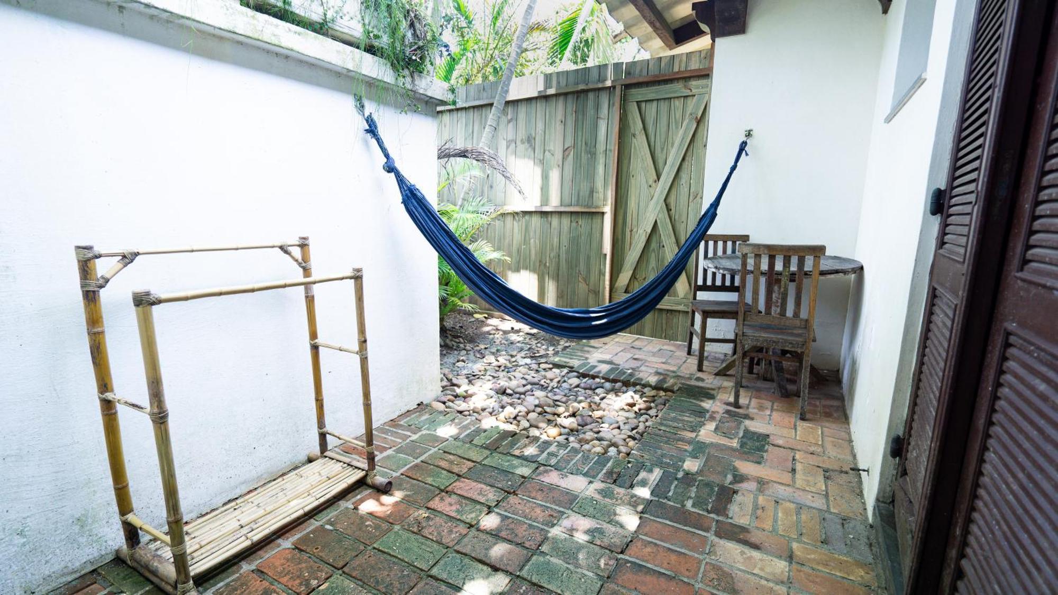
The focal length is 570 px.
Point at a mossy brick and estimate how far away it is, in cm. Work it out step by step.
Pixel: (468, 574)
Opposite edges: (435, 564), (505, 585)
Size in pixels = sqrt((505 - 435)^2 + (585 - 564)^2) = 73 px
True size ≈ 21.0 cm
Distance from the camera = focal length * true size / size in pixels = 570 * 21.0 / 73 = 164.0 cm
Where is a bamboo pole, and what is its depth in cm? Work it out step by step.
Pixel: (106, 387)
Opposite edges: (82, 246), (131, 548)
Size in pixels = sqrt((131 - 82)^2 + (548 - 246)^2) = 306 px
True size ≈ 83.1 cm
Distance from the camera = focal length * true size / size in pixels = 570 * 83.1 / 306 = 154.8 cm
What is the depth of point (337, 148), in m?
2.158
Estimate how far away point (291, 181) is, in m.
2.013
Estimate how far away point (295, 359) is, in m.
2.082
